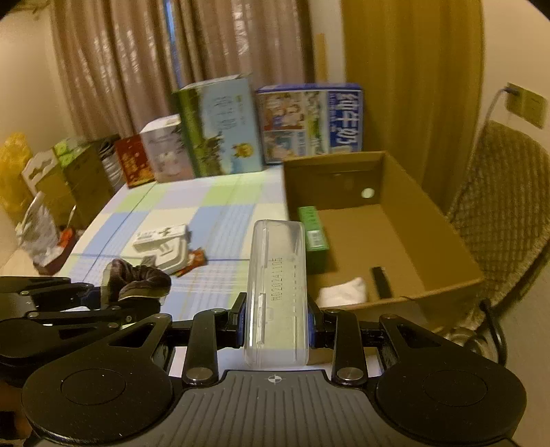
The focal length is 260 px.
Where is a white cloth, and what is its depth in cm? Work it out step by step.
Position in the image: (343, 292)
Opposite edges: (318, 295), (366, 289)
Size in pixels = sqrt((366 - 318)**2 + (295 - 289)**2) = 48 px
Physical size ~ 6.6 cm
Depth = focal length * physical size / size in pixels = 260 * 6.6 / 48 = 35.8 cm
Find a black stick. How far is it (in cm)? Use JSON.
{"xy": [381, 281], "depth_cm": 38.2}
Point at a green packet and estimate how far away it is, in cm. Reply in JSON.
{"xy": [312, 234], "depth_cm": 40.9}
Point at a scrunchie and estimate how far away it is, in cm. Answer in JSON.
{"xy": [137, 280], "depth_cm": 18.5}
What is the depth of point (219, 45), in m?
1.180
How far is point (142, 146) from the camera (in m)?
0.674
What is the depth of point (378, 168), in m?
0.480
